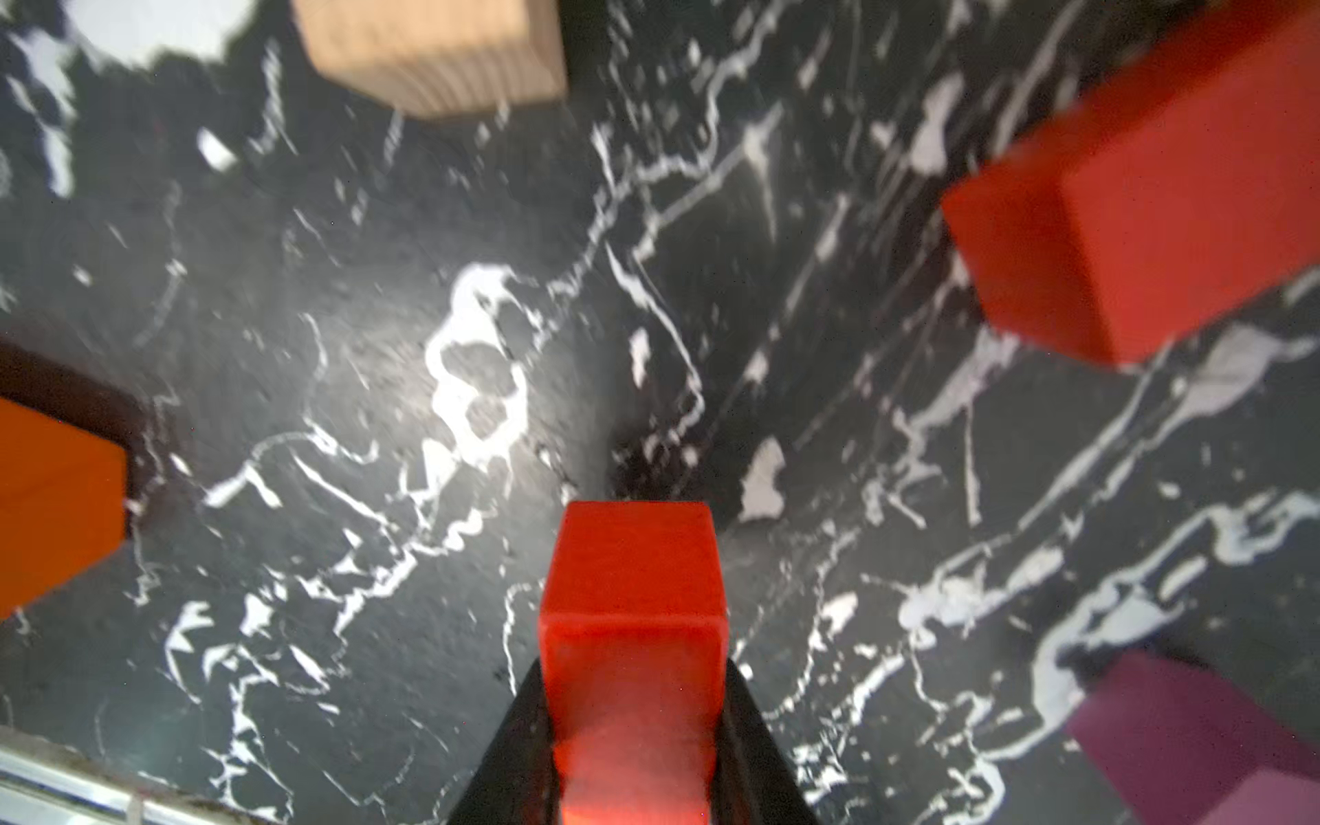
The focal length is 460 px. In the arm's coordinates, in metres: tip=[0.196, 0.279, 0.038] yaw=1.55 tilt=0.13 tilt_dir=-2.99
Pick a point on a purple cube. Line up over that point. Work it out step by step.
Purple cube: at (1186, 736)
Going straight down, the gripper lands at: (668, 685)
Error right in the picture ~ 0.121 m
Error up in the picture ~ -0.020 m
Picture right, in the arm's axes = (cos(yaw), sin(yaw)) = (cos(1.55), sin(1.55)) = (0.021, 1.000)
Picture up, in the arm's axes = (-sin(yaw), cos(yaw)) = (-1.000, 0.021)
Move = error right * picture right + error up * picture up = 0.121 * (0.021, 1.000) + (-0.020) * (-1.000, 0.021) = (0.023, 0.121) m
New position = tip + move = (0.196, 0.279) + (0.023, 0.121) = (0.219, 0.400) m
Length of the move = sqrt(0.023**2 + 0.121**2) = 0.123 m
Lined up already (within 0.02 m)? 0.123 >= 0.02, so no
